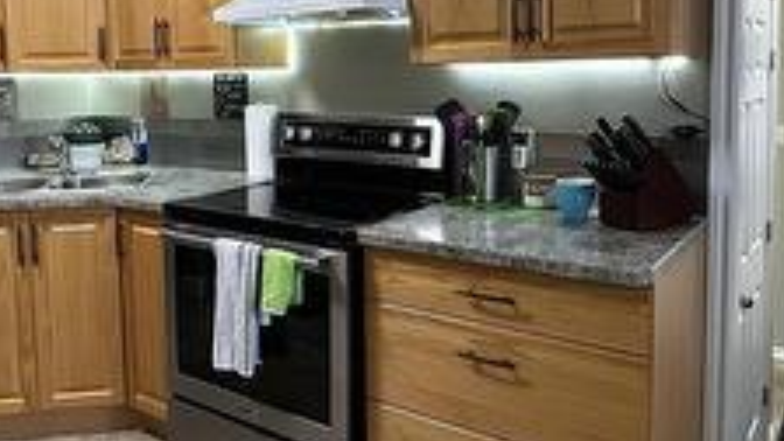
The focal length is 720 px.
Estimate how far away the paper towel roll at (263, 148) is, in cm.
314.5
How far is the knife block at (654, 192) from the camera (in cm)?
207.0
